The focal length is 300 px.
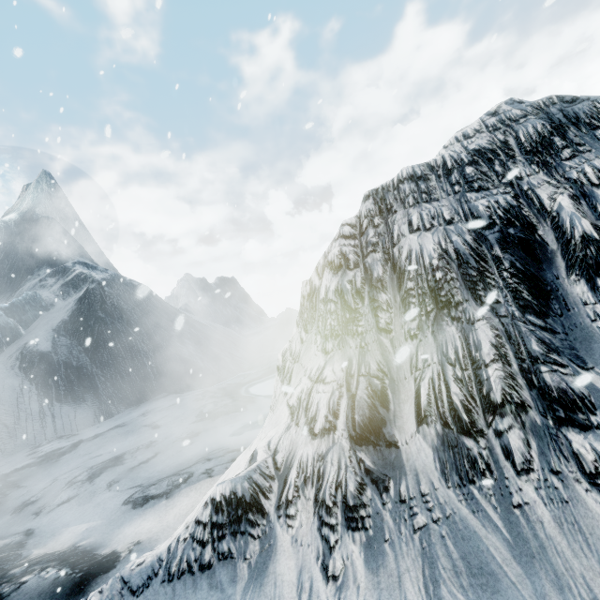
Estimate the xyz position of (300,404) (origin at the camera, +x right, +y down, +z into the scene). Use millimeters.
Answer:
(6, 1267, 3637)

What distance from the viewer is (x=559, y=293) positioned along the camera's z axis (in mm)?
3080

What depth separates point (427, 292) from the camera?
11.5 ft

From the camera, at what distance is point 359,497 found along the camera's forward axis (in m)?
2.58

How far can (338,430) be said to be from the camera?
2996mm

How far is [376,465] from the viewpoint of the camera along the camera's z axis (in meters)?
2.77

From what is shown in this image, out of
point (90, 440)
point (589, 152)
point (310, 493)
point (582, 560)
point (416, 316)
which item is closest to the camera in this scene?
point (582, 560)

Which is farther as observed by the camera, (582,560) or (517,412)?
(517,412)

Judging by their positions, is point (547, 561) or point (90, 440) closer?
point (547, 561)

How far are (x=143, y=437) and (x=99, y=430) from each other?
418cm

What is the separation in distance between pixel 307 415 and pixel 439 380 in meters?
1.48

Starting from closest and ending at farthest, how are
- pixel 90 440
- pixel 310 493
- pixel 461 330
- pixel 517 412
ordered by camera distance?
1. pixel 517 412
2. pixel 310 493
3. pixel 461 330
4. pixel 90 440

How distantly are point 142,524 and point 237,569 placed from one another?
4.22 meters

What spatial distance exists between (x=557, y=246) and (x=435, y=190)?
1691 millimetres

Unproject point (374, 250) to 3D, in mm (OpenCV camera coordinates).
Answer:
(1074, -709, 4324)

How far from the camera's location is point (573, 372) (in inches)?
102

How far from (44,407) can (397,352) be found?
2062 cm

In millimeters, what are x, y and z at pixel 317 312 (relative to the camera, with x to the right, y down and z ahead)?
(273, 200, 4730)

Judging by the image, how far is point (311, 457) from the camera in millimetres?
3037

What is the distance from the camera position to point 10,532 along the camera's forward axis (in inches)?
262

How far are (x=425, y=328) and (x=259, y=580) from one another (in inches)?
110

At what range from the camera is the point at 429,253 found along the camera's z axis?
375 cm

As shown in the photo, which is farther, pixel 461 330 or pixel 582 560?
pixel 461 330
